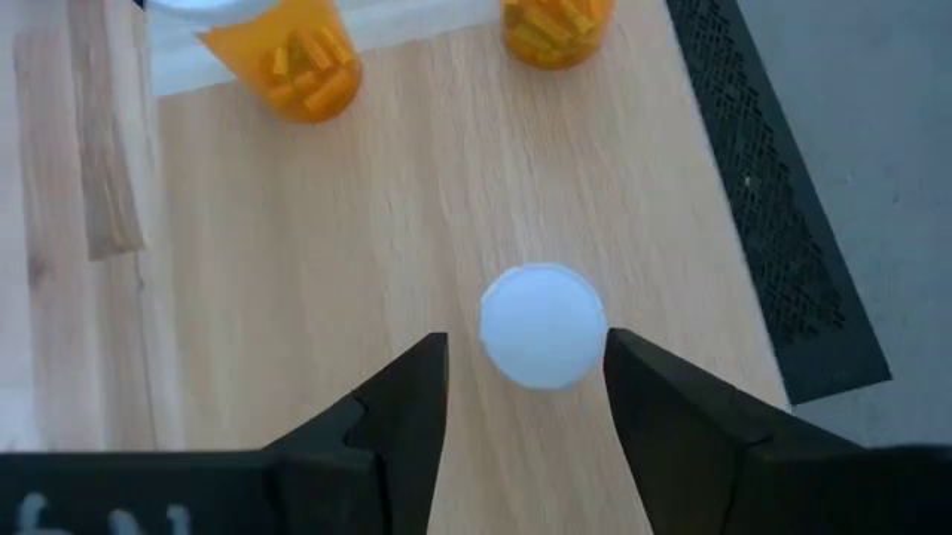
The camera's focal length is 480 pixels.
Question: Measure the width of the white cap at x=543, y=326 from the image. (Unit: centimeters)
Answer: 2.5 cm

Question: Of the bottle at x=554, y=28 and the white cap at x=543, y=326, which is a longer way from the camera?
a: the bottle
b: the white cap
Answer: a: the bottle

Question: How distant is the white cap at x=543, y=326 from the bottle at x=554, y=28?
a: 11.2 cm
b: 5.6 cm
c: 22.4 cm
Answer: a: 11.2 cm

